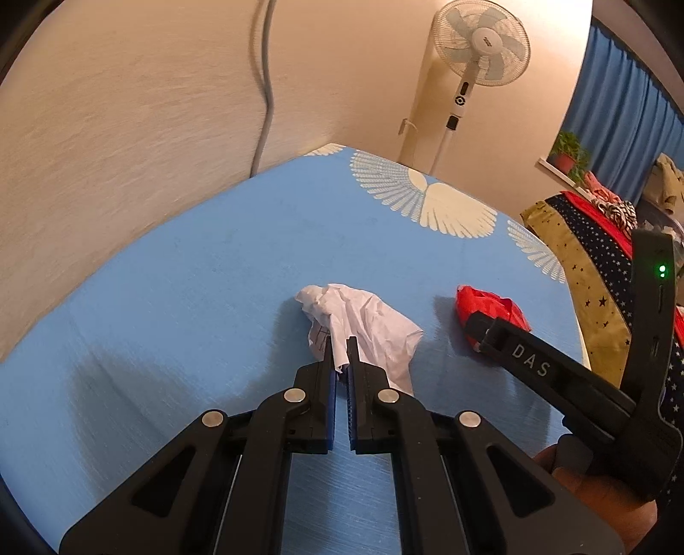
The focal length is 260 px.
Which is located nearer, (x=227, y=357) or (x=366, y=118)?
(x=227, y=357)

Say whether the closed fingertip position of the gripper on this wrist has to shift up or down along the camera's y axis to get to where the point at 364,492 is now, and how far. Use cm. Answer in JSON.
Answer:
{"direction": "down", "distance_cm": 7.2}

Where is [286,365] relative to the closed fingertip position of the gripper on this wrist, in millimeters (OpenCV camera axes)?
(-32, 15, 14)

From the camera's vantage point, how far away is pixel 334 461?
0.110 meters

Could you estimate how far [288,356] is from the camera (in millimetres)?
149

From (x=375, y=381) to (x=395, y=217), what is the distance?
254 mm

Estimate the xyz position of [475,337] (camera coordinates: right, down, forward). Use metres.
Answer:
(0.093, 0.040, 0.164)

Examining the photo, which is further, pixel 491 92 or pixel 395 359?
pixel 491 92

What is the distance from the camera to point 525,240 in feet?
1.195

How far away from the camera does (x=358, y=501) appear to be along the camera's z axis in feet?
0.313

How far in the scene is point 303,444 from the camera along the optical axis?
6.5cm

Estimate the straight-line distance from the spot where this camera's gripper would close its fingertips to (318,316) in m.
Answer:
0.022

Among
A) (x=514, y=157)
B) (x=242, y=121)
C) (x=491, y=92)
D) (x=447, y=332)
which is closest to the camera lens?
(x=447, y=332)

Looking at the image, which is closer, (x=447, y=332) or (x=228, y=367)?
(x=228, y=367)

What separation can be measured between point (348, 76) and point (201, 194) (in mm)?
343

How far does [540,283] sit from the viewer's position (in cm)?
28.2

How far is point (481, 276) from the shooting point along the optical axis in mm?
266

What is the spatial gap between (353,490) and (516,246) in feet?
1.282

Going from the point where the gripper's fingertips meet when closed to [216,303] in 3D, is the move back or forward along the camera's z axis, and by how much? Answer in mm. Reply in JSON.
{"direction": "forward", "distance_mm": 29}

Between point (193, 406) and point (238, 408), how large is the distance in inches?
1.00

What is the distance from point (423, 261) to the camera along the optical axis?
10.15 inches

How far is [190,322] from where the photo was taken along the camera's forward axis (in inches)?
5.68

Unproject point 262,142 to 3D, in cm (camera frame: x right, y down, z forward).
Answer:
(-9.6, -16.5, 27.7)

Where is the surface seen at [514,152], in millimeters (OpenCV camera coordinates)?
(929, -685, 1075)

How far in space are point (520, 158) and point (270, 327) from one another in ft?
5.028

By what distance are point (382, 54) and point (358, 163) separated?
332mm

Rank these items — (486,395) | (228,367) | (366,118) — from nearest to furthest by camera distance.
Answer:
1. (228,367)
2. (486,395)
3. (366,118)
